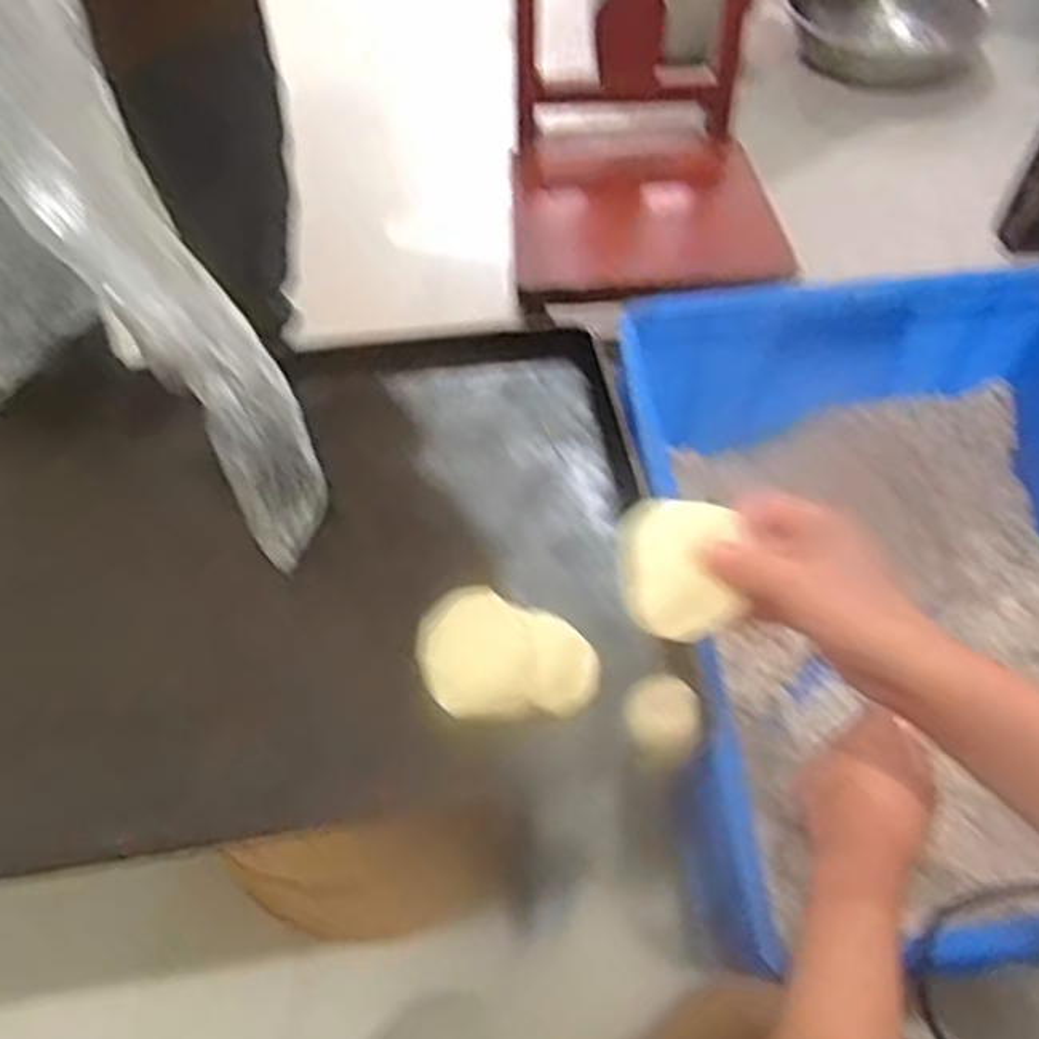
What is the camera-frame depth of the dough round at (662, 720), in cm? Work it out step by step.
Opposite edges: (662, 673), (662, 766)
True span across the view ≈ 5.9 cm
Apparent span = 766 - 673 = 93 px
Focal length ≈ 990 px
Depth = focal length · true span / apparent span = 990 · 5.9 / 93 = 62.8 cm
